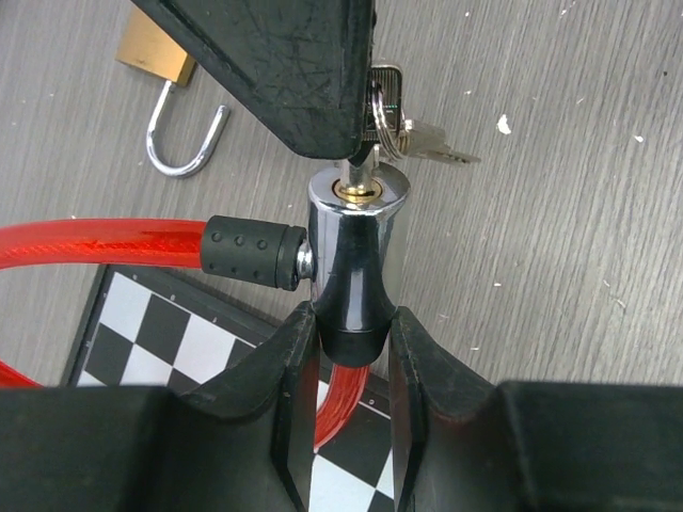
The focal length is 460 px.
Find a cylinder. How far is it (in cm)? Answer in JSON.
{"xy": [358, 228], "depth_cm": 10.4}
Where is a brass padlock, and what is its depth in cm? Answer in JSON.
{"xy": [151, 52], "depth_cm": 31.9}
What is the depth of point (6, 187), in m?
0.390
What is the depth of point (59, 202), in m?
0.364
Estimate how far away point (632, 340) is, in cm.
21.1
